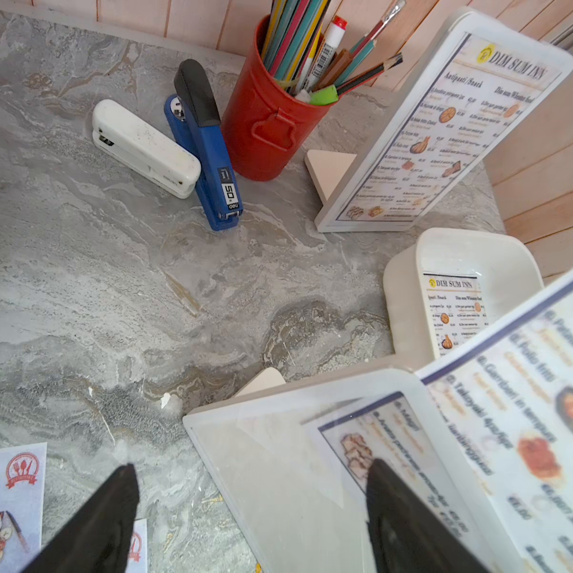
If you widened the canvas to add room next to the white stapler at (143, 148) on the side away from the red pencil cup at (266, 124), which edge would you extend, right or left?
left
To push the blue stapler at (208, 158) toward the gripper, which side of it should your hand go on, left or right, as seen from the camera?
left
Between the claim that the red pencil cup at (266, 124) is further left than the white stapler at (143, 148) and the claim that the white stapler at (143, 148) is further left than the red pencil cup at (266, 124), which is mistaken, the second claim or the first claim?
the first claim
